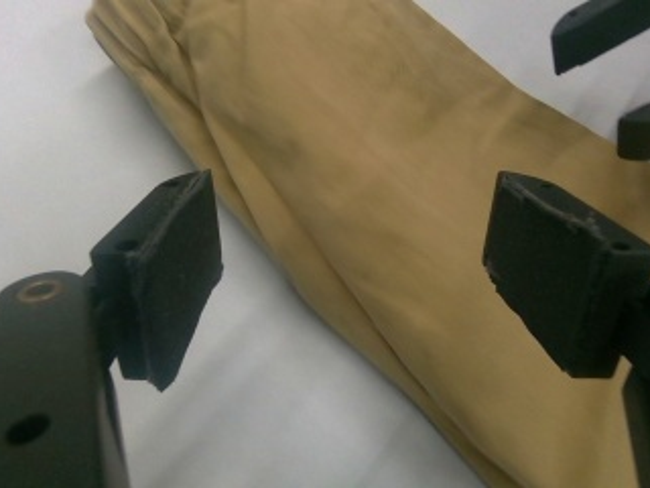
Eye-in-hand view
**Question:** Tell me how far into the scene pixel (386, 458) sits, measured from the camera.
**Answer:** Around 14.5 cm.

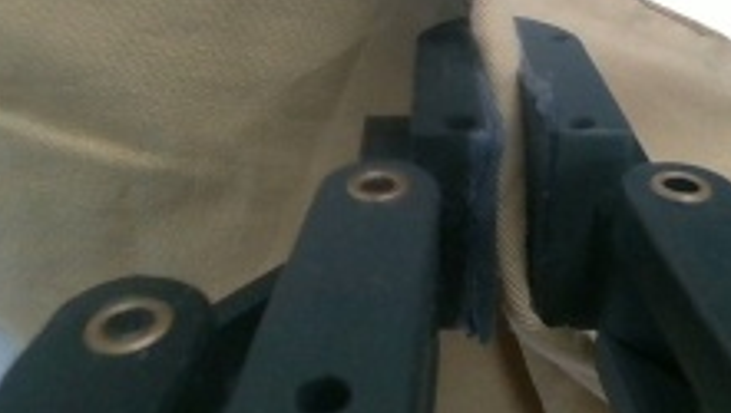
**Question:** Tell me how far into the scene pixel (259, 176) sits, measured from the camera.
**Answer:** Around 16.4 cm.

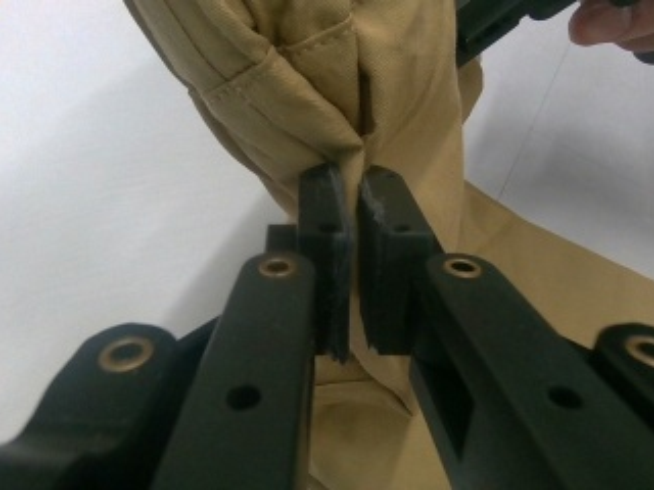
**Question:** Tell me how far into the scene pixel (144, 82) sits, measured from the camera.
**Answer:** Around 23.3 cm.

